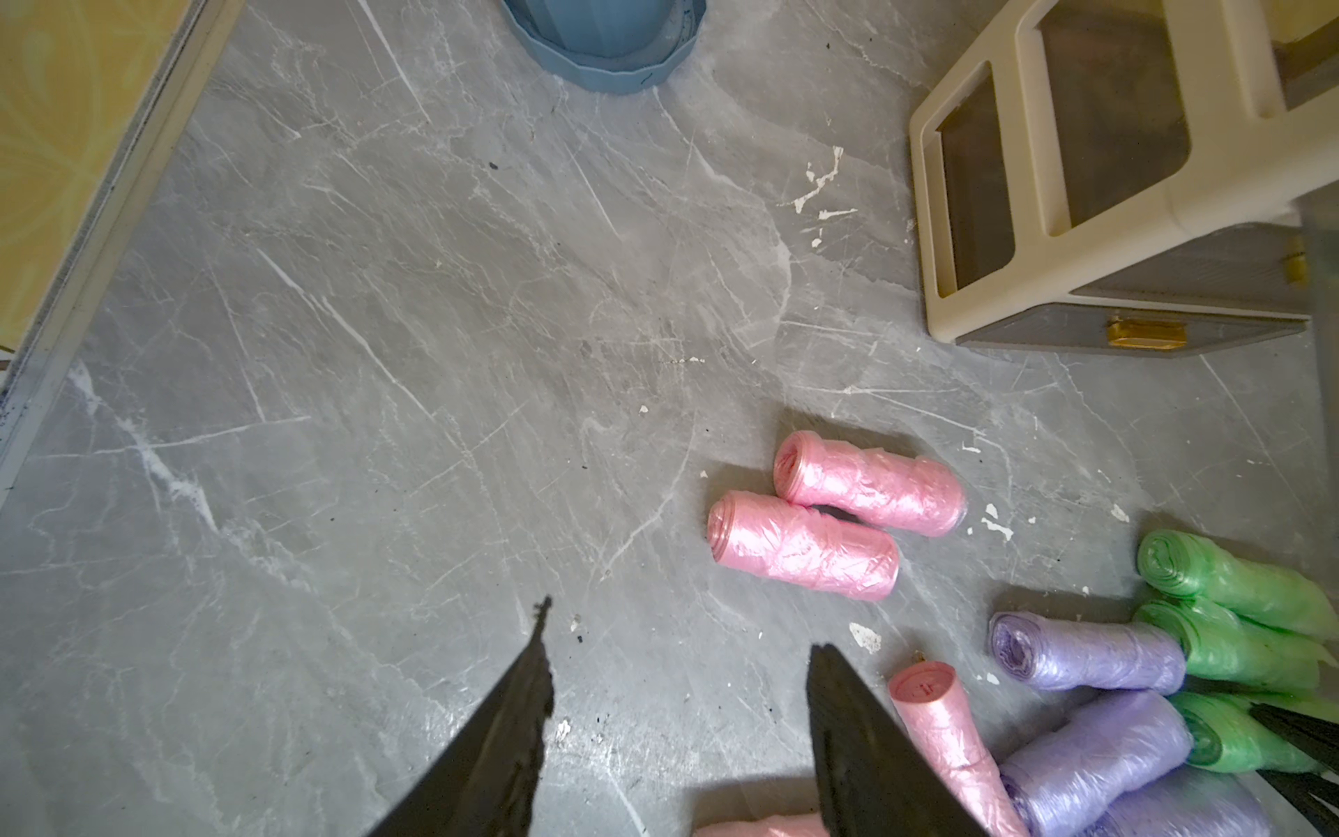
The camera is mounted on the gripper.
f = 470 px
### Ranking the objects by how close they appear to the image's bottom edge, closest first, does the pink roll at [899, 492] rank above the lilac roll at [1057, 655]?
No

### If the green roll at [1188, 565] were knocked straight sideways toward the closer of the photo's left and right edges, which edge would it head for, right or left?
Right

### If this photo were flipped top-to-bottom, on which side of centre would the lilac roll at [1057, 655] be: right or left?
Right

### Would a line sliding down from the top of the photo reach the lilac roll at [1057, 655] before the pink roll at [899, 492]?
No

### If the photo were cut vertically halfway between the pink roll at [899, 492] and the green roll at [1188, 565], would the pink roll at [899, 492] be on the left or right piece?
Left

